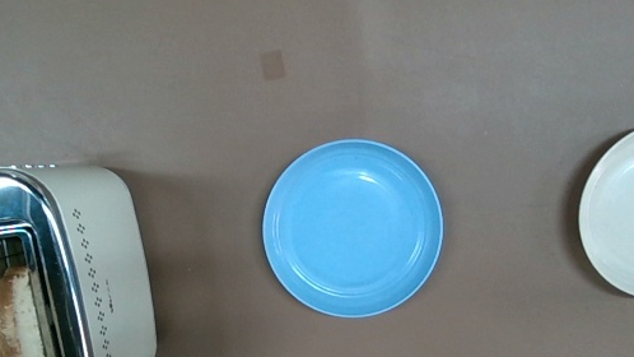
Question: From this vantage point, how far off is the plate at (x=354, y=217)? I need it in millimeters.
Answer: It's about 560 millimeters away.

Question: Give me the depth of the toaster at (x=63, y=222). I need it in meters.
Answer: About 0.400 meters from the camera.

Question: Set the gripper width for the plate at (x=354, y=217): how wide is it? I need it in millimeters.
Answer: 198 millimeters

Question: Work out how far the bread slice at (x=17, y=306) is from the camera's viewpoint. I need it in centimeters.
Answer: About 37.3 centimeters from the camera.

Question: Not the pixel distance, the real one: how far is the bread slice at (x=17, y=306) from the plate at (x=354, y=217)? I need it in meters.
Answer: About 0.341 meters.

